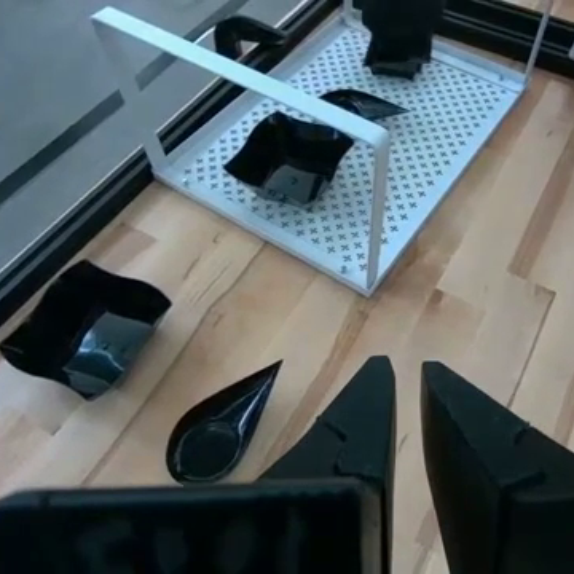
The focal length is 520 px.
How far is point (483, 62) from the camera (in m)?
0.558
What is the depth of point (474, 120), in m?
0.515
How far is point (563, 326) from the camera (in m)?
0.398
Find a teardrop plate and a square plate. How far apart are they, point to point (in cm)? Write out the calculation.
Teardrop plate: at (222, 424), depth ≈ 33.9 cm
Square plate: at (85, 327), depth ≈ 37.7 cm
Difference across the image ≈ 12.7 cm
Depth difference = 37.7 - 33.9 = 3.8 cm
Straight-line distance = sqrt(difference across the image^2 + depth difference^2) = sqrt(12.7^2 + 3.8^2) = 13.3 cm
